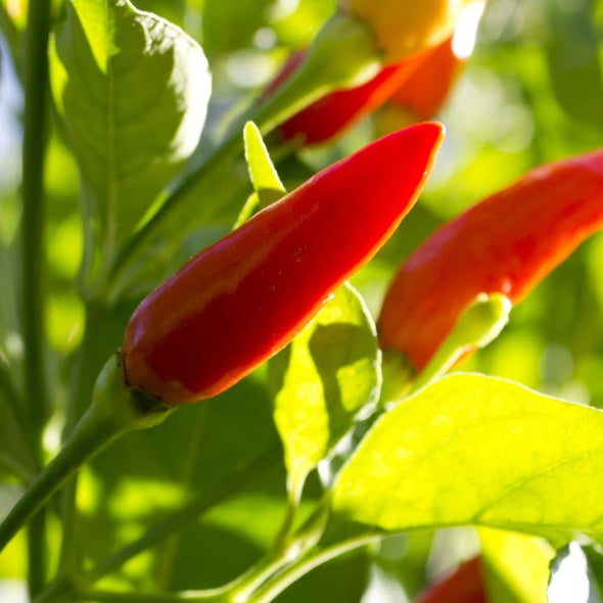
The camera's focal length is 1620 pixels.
In the real scene, the red chili pepper located at (274,273) and the broad green leaf located at (325,383) are separated by 3.7 cm, point to point.
Measured from the camera, the broad green leaf located at (325,383) is 25.9 cm away.
Depth-wise, of the surface at (82,14) and the surface at (6,426), the nearer is the surface at (82,14).
As far as I can tell, the surface at (269,281) is 22.8 cm from the camera.
